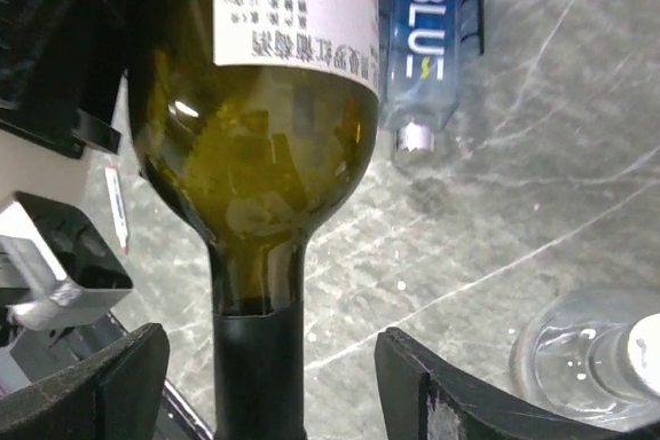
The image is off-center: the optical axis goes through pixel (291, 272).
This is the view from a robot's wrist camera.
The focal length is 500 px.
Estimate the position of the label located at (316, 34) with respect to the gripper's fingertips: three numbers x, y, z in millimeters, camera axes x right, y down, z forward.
(12, -76, -31)
